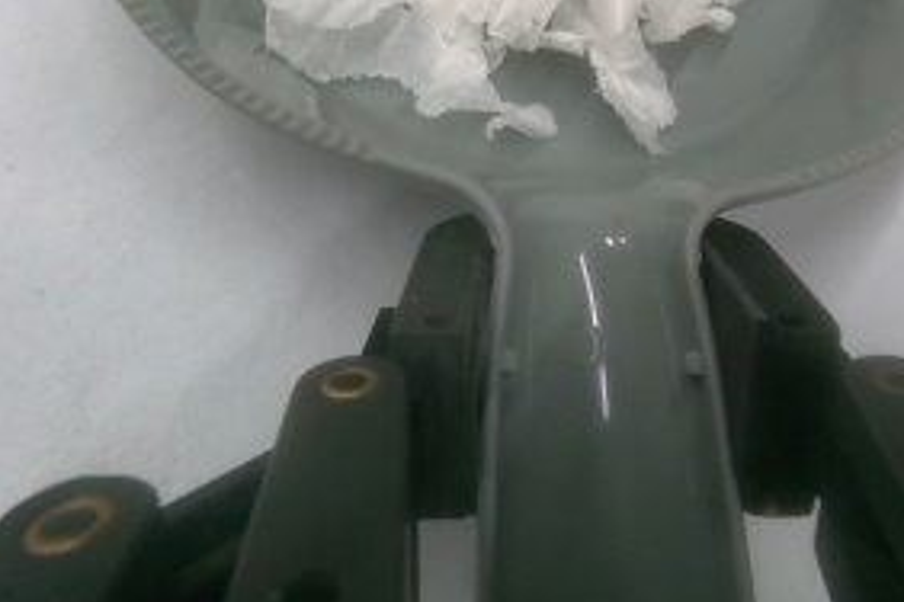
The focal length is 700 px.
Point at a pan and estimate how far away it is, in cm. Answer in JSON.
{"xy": [847, 59], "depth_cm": 13.2}
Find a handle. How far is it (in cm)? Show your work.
Position in the image: (610, 510)
Edges: (492, 403), (719, 403)
Apparent size = 719 − 492 = 227 px
True size ≈ 2.5 cm
Distance = focal length × true size ÷ apparent size = 700 × 2.5 ÷ 227 = 7.7 cm
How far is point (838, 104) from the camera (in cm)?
12.1
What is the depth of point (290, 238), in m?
0.120
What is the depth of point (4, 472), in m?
0.101
